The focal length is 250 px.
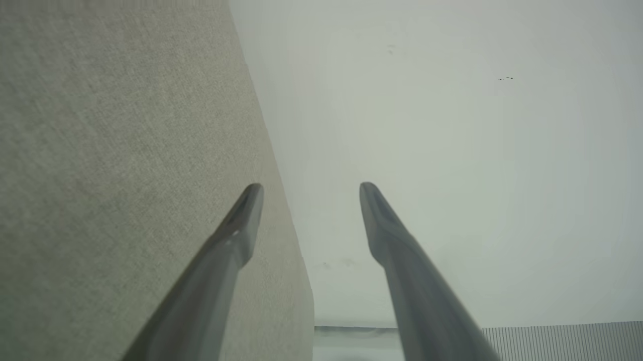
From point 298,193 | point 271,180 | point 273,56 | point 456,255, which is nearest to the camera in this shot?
point 271,180

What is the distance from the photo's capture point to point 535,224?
0.819m

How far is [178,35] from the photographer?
0.204 m

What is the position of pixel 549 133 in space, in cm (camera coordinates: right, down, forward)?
(62.0, -10.8, 63.4)

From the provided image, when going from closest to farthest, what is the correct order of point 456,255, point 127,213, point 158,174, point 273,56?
point 127,213 < point 158,174 < point 273,56 < point 456,255

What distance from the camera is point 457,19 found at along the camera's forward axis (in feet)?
1.640

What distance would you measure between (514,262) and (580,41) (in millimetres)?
794

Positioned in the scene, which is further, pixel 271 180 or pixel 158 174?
pixel 271 180

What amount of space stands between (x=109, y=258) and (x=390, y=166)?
2.166 feet

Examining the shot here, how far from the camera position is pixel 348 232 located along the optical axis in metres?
0.865

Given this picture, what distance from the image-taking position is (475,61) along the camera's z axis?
54.4 centimetres

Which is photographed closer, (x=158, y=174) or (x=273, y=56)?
(x=158, y=174)

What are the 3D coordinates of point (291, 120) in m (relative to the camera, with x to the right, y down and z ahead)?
(-0.074, -0.138, 0.641)

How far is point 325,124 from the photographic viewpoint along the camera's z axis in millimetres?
642

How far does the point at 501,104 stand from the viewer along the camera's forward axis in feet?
1.959

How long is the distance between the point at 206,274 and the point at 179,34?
0.221m

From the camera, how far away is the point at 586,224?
0.814m

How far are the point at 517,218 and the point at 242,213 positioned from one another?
1.010m

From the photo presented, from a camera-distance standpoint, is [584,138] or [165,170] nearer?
[165,170]

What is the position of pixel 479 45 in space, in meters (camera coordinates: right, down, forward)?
(0.353, -0.283, 0.525)

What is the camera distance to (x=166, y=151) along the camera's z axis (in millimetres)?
182

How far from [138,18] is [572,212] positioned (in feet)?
3.888

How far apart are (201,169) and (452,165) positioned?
2.244 ft
